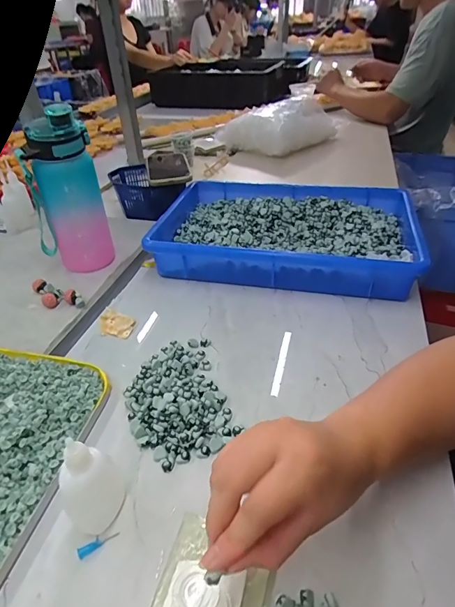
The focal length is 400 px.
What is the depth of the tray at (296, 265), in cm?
60.6
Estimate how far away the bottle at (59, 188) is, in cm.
55.3
